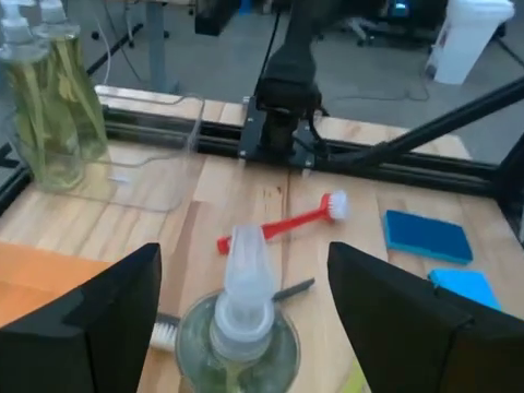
TCP to the red brush along tool axis: 36 cm
the red brush horizontal offset from tool tip: 15 cm right
